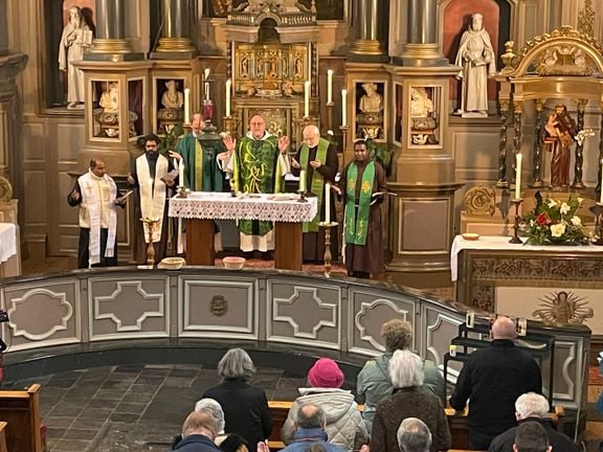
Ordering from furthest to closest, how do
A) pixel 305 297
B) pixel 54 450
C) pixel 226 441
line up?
1. pixel 305 297
2. pixel 54 450
3. pixel 226 441

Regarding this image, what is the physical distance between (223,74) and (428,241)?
11.2 feet

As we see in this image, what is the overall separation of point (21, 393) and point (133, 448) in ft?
4.32

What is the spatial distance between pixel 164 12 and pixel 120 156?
1935 mm

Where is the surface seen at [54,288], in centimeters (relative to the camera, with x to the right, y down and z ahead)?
(-219, 55, 1204)

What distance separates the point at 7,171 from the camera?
16.5 m

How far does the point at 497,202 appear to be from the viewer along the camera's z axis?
14.0 m

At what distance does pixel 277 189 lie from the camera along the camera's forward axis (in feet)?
49.3

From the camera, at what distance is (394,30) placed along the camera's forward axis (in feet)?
51.9

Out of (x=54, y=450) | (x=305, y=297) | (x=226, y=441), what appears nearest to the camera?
(x=226, y=441)

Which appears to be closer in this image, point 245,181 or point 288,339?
point 288,339

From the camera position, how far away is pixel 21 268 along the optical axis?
53.2ft

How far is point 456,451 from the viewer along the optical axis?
795 cm

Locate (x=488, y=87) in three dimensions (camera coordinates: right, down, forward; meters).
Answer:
(2.25, -1.67, 16.36)

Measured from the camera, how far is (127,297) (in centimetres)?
1242

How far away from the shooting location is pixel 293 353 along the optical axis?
12212mm

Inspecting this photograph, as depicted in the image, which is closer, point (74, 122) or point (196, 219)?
point (196, 219)

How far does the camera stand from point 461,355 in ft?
30.6

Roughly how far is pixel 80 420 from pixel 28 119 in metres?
6.82

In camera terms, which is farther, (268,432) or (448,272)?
(448,272)

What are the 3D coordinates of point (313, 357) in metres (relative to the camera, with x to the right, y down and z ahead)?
(0.11, 1.17, 12.13)

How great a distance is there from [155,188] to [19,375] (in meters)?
3.65

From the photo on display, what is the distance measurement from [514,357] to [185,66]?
29.9 feet
